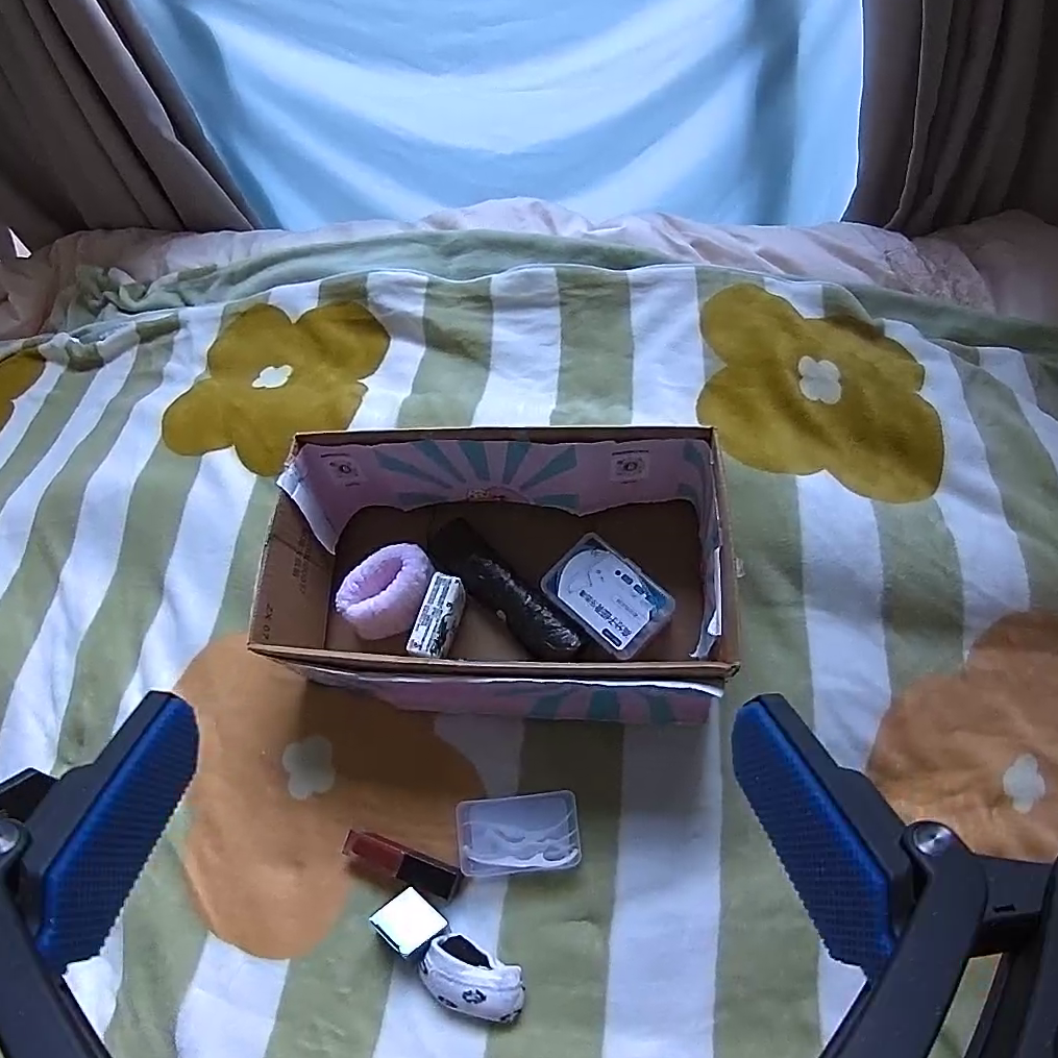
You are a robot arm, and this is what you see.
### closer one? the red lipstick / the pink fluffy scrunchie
The red lipstick, it seems.

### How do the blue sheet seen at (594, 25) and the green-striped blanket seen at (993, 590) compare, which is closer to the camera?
The green-striped blanket.

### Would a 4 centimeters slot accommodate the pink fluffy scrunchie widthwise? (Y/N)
N

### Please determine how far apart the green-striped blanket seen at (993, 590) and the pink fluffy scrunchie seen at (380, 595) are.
Looks like 44 centimeters.

